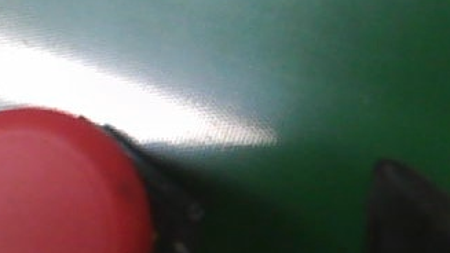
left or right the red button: left
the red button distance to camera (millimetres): 88
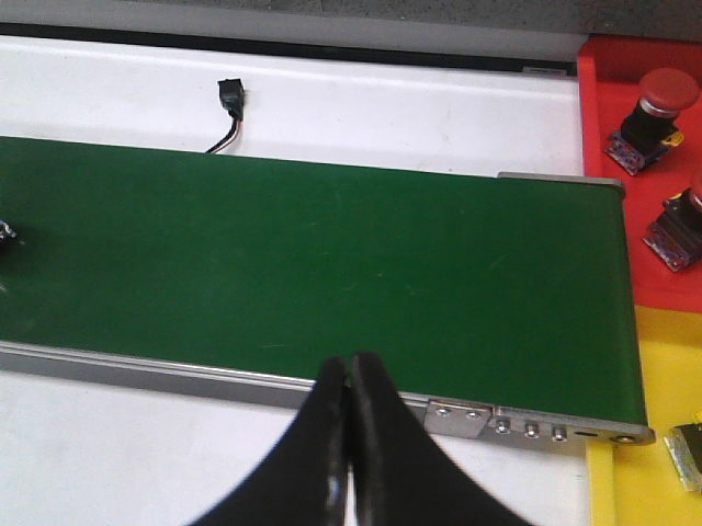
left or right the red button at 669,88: right
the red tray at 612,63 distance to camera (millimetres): 456
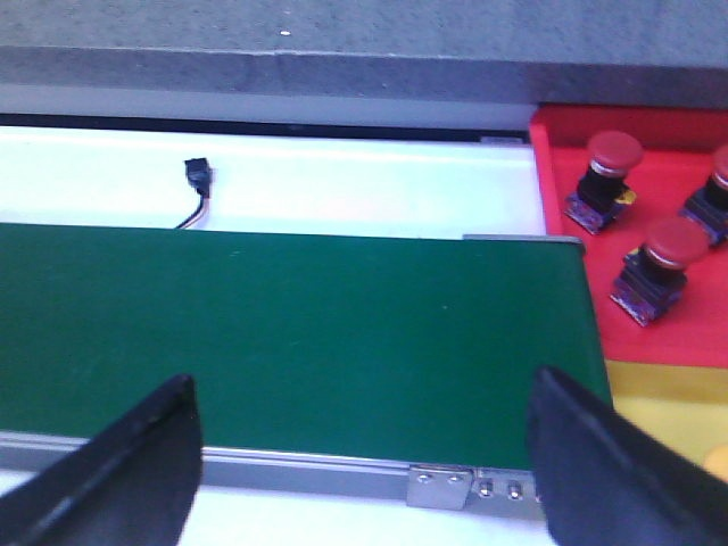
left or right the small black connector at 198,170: left
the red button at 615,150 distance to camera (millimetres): 401
